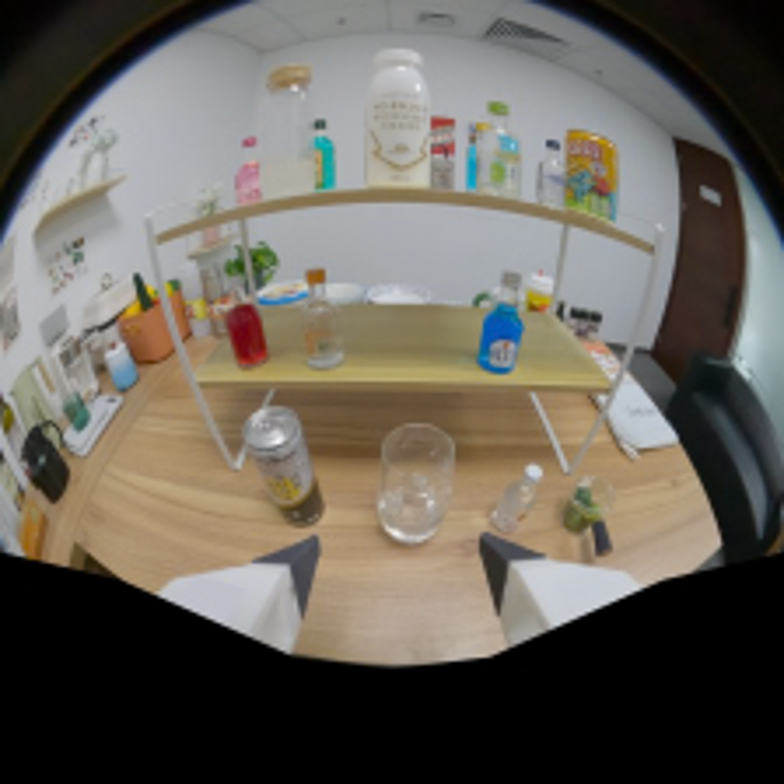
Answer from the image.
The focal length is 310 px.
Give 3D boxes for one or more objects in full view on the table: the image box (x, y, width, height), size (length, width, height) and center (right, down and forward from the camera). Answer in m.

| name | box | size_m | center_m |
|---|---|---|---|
| silver beverage can | [242, 406, 80, 119] | [0.053, 0.048, 0.146] | [-0.105, 0.091, 0.294] |
| clear glass cup | [564, 476, 52, 56] | [0.058, 0.057, 0.053] | [0.242, 0.144, 0.302] |
| clear glass cup | [378, 424, 77, 118] | [0.066, 0.064, 0.134] | [0.022, 0.103, 0.288] |

